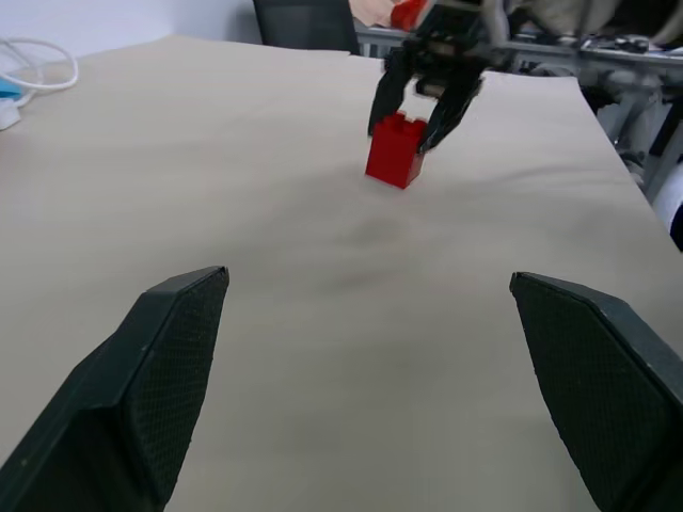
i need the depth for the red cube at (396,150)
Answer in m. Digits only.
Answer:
0.342
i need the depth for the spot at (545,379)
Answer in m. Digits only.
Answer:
0.085
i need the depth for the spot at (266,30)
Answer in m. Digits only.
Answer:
1.050
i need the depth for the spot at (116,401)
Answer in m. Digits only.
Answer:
0.055
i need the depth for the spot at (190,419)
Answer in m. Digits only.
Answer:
0.077
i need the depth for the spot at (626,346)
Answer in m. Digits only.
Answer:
0.064
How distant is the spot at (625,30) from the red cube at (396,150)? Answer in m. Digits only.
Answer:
0.176
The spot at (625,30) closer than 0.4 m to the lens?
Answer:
Yes.
